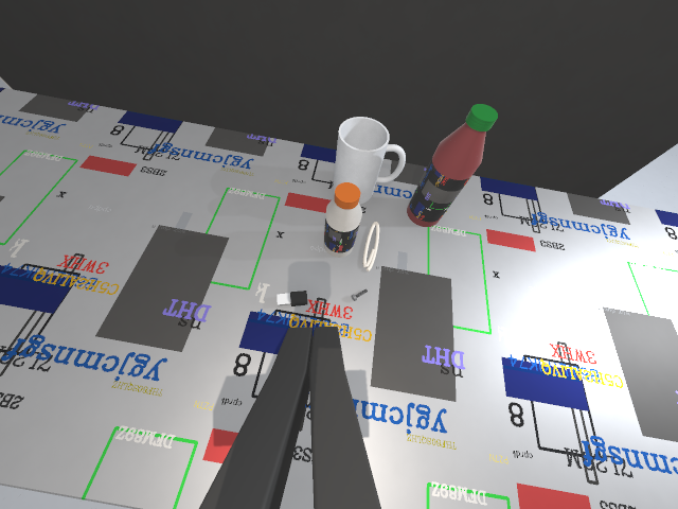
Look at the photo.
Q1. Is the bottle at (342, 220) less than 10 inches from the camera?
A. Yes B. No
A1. B

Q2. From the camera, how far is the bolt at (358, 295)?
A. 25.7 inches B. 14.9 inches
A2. B

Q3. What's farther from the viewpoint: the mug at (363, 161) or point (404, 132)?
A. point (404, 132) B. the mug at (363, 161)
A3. A

